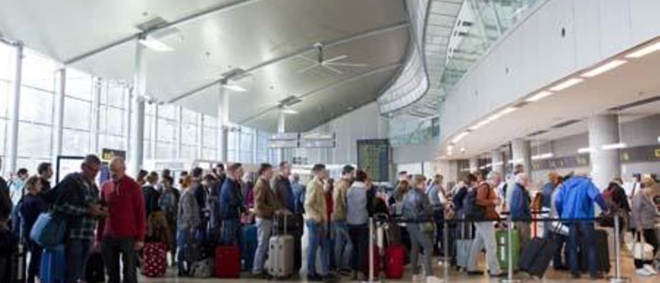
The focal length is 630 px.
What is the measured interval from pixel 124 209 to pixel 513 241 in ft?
19.9

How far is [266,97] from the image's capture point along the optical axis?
2828 cm

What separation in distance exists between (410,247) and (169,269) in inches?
160

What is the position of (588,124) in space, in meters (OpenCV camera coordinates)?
(6.56, -0.44, 15.91)

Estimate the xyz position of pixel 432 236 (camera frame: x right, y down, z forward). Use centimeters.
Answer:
(168, 155, 1026)

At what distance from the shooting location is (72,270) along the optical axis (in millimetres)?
6305

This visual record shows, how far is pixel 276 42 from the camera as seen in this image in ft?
64.3

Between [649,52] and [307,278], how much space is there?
17.8ft

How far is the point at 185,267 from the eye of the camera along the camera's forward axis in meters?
9.91

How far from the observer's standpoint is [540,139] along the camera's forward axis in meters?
23.1

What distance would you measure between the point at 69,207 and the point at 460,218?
6.33 metres

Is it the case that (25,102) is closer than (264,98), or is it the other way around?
(25,102)

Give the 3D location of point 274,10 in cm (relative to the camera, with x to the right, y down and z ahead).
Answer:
(-147, -345, 1647)

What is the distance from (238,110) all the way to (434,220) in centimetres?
2145

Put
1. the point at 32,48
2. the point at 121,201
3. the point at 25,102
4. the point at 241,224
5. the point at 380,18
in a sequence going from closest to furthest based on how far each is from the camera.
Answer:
1. the point at 121,201
2. the point at 241,224
3. the point at 32,48
4. the point at 25,102
5. the point at 380,18

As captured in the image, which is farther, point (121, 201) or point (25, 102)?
point (25, 102)

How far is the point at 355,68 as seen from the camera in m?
28.7

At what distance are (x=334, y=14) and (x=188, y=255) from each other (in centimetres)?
1093

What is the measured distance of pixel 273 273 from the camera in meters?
8.84

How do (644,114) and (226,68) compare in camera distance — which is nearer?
(644,114)

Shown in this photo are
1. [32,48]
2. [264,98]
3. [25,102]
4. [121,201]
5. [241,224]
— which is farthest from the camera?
[264,98]

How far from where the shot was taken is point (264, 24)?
17422 mm

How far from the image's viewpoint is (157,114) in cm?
2369
